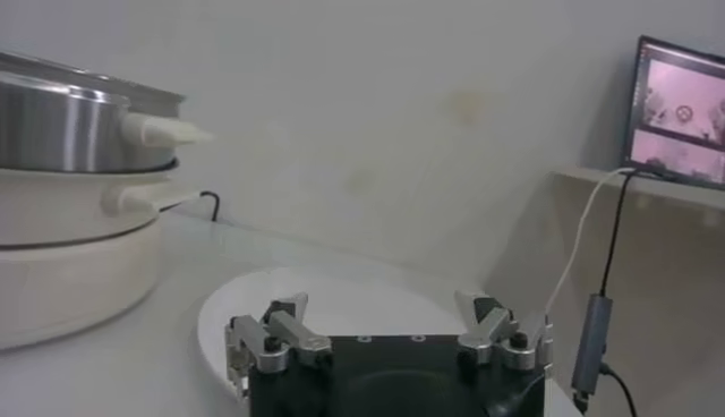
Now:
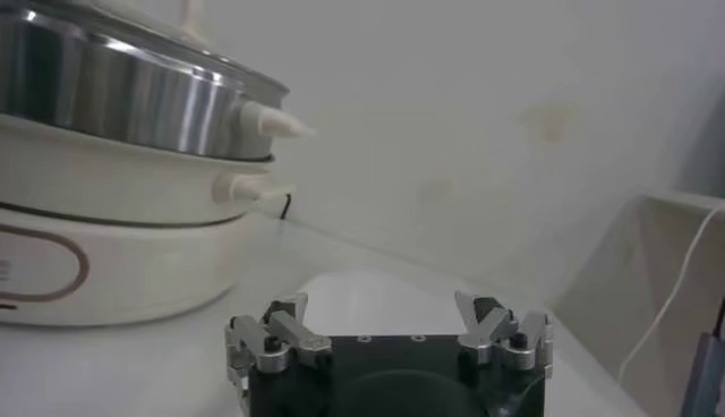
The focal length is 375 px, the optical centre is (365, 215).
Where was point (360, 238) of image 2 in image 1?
[295, 234]
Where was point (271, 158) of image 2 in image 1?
[174, 165]
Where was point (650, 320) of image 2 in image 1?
[566, 286]
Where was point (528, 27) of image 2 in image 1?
[438, 22]
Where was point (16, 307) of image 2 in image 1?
out of view
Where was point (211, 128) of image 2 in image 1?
[97, 145]
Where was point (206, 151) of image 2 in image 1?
[97, 167]
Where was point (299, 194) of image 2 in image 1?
[224, 195]
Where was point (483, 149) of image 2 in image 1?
[405, 139]
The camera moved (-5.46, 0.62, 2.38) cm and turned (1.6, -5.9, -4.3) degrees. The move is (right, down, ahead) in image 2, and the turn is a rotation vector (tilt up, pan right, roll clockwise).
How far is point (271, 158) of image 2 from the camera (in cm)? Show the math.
Same point in image 1: (174, 165)
Lens distortion: small
Corrected for the turn = (174, 165) rotated by (-1.6, 5.9, 4.3) degrees = (225, 166)
Disparity in x = 225 - 271 = -46 px
Pixels from centre = 225 - 365 = -140 px
Depth = (focal length × move right - pixels from centre × move ahead) / disparity = (375 × (-5.46) - (-140) × 2.38) / (-46) = (-2047.5 - (-333.2)) / (-46) = -1714.3 / (-46) = 37.3 cm
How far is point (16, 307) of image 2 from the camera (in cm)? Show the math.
Same point in image 1: out of view, so can't triangulate
Depth ≈ 25.2 cm
